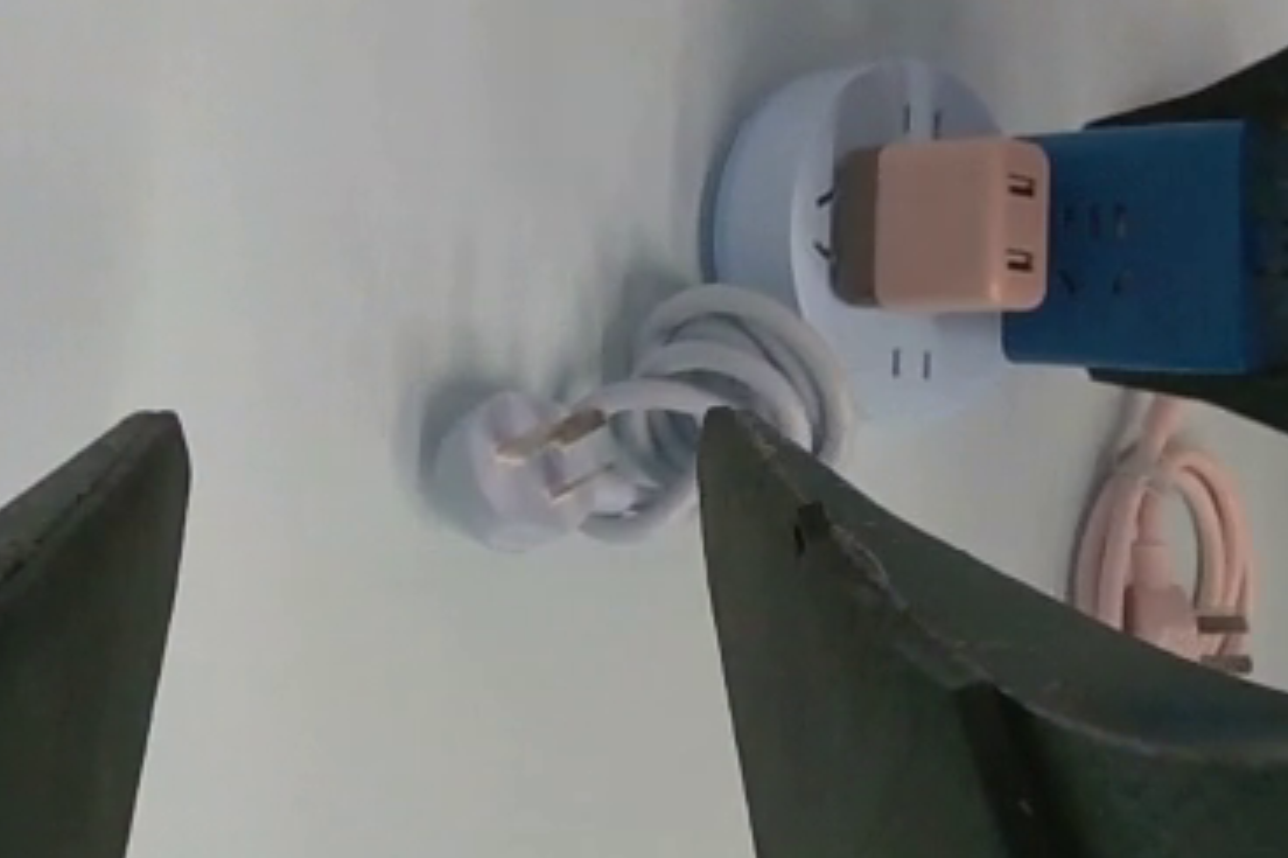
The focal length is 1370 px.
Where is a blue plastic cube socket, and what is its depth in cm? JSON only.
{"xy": [1184, 225], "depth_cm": 31.4}
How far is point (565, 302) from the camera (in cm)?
35.0
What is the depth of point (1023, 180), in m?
0.328
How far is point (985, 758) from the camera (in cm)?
7.1
